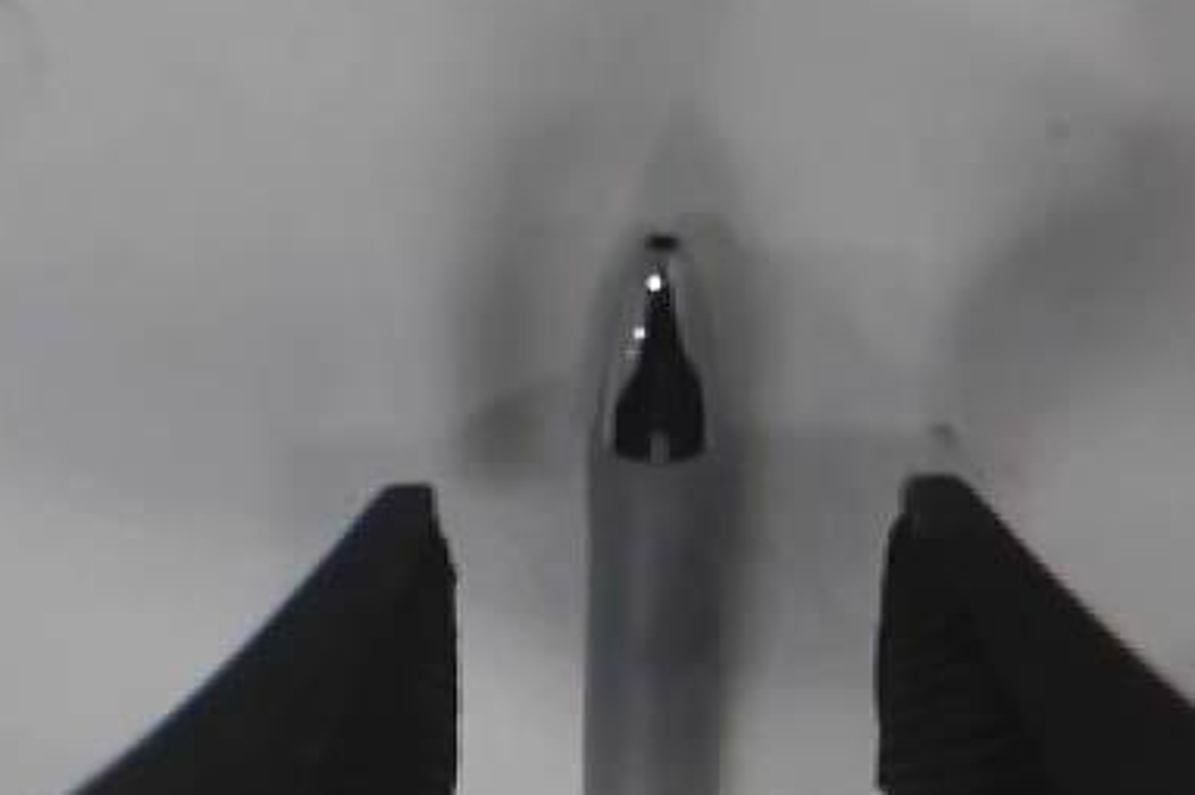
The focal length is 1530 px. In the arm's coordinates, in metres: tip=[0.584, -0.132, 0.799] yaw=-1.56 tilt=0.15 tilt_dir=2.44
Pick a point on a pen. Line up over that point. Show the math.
Pen: pixel (655, 580)
Spot straight below the gripper: (661, 527)
Error right in the picture ≈ 0.000 m
Error up in the picture ≈ -0.004 m
Picture right, in the arm's axes = (cos(yaw), sin(yaw)) = (cos(-1.56), sin(-1.56)) = (0.011, -1.000)
Picture up, in the arm's axes = (-sin(yaw), cos(yaw)) = (1.000, 0.011)
Move = error right × picture right + error up × picture up = 0.000 × (0.011, -1.000) + (-0.004) × (1.000, 0.011) = (-0.004, 0.000) m
Target = tip + move = (0.584, -0.132) + (-0.004, 0.000) = (0.580, -0.132) m
Distance to move = √((-0.004)² + 0.000²) = 0.004 m
Lined up already (within 0.02 m)? 0.004 < 0.02, so yes
